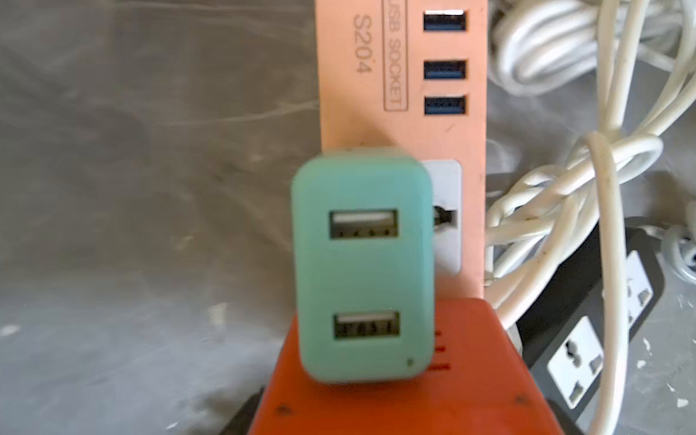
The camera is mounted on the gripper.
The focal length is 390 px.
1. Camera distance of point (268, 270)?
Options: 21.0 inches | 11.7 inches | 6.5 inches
6.5 inches
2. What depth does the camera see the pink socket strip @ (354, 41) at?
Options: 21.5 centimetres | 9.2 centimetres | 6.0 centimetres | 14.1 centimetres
9.2 centimetres
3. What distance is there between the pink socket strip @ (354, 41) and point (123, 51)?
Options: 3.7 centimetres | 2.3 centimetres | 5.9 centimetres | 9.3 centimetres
9.3 centimetres
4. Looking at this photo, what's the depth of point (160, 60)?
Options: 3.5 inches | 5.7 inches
5.7 inches
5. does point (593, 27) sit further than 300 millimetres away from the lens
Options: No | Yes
No
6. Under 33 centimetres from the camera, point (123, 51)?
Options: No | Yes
Yes
